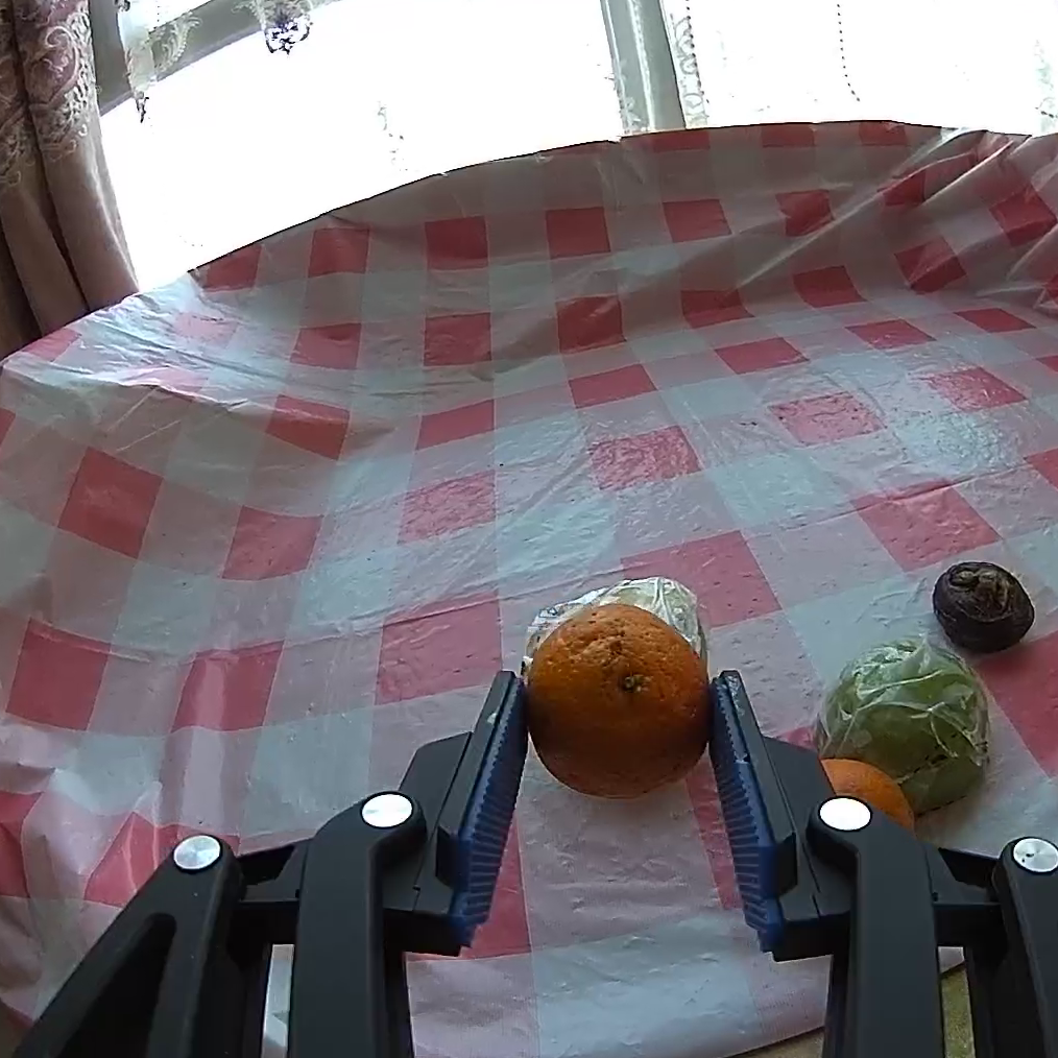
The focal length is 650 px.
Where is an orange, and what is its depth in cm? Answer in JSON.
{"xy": [619, 691], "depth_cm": 11.1}
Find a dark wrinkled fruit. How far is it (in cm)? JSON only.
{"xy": [984, 611], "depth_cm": 20.6}
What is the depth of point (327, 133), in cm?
53.5
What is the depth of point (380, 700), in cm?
24.6
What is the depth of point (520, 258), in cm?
54.8
